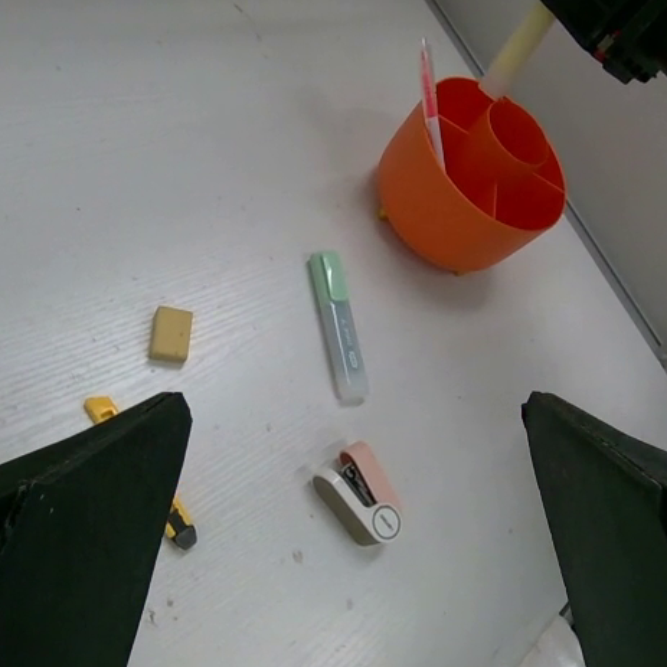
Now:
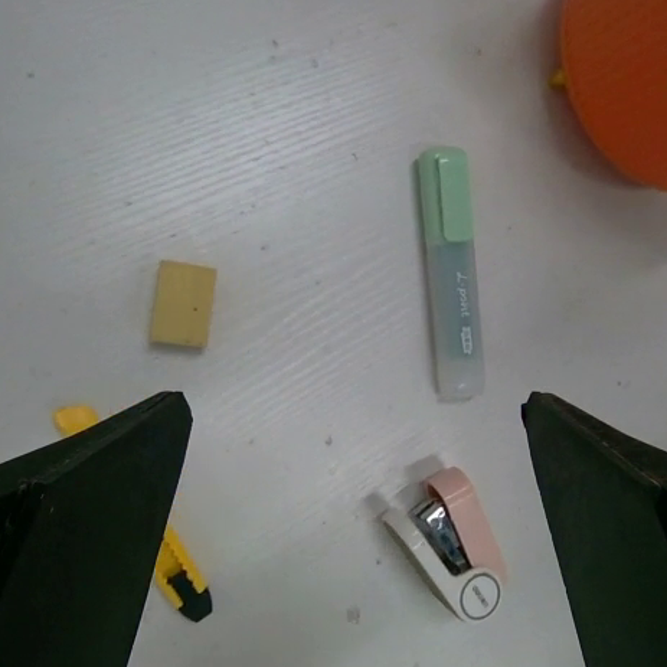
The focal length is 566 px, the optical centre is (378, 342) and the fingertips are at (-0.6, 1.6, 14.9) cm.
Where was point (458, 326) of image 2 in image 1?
[346, 351]
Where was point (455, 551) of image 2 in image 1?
[365, 494]
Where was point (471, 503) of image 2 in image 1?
[373, 462]
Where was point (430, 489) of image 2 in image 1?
[343, 454]
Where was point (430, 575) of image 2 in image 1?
[350, 507]
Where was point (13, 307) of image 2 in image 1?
[60, 335]
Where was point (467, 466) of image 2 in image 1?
[366, 440]
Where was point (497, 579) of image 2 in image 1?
[396, 510]
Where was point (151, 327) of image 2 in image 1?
[151, 346]
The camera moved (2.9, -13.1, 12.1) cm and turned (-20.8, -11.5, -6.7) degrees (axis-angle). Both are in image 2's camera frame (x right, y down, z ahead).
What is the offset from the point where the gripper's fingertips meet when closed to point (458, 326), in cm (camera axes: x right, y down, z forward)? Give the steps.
Match in image 1: (346, 351)
Lens distortion: small
Corrected for the turn = (346, 351) rotated by (20.8, 11.5, 6.7) degrees = (475, 139)
Parallax in y = 139 - 326 = -187 px
Pixels from centre = 139 - 342 = -203 px
Depth = (focal length × move down - pixels from centre × move ahead) / parallax = (566 × (-13.1) - (-203) × 12.1) / (-187) = (-7414.6 - (-2456.3)) / (-187) = -4958.3 / (-187) = 26.5 cm
Right of the camera = (x - centre x) × depth / focal length = (458 - 378) × 26.5 / 566 = 3.7 cm
Down from the camera = (y - centre y) × depth / focal length = (326 - 342) × 26.5 / 566 = -0.7 cm
From the fingertips = (right, down, depth) - fingertips = (3.7, -0.7, 26.5) - (-0.6, 1.6, 14.9) = (4.3, -2.3, 11.6) cm
Between the fingers? no
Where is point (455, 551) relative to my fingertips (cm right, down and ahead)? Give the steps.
Match in image 1: (365, 494)
Lens distortion: small
Corrected for the turn = (365, 494) rotated by (20.8, 11.5, 6.7) degrees = (474, 289)
Parallax in y = 289 - 551 = -262 px
Pixels from centre = 289 - 342 = -53 px
Depth = (focal length × move down - pixels from centre × move ahead) / parallax = (566 × (-13.1) - (-53) × 12.1) / (-262) = (-7414.6 - (-641.3)) / (-262) = -6773.3 / (-262) = 25.9 cm
Right of the camera = (x - centre x) × depth / focal length = (455 - 378) × 25.9 / 566 = 3.5 cm
Down from the camera = (y - centre y) × depth / focal length = (551 - 342) × 25.9 / 566 = 9.6 cm
From the fingertips = (right, down, depth) - fingertips = (3.5, 9.6, 25.9) - (-0.6, 1.6, 14.9) = (4.1, 8.0, 11.0) cm
Between the fingers? no
